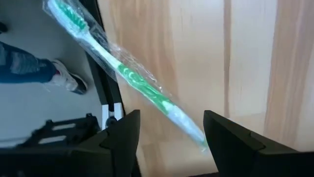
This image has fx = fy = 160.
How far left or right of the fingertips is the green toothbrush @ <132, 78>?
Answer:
left 0.031 metres
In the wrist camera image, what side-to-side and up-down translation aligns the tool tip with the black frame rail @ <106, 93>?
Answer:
left 0.058 metres, up 0.000 metres
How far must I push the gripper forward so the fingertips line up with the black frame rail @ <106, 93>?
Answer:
0.040 metres
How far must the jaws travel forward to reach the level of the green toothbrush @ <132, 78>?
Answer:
0.033 metres
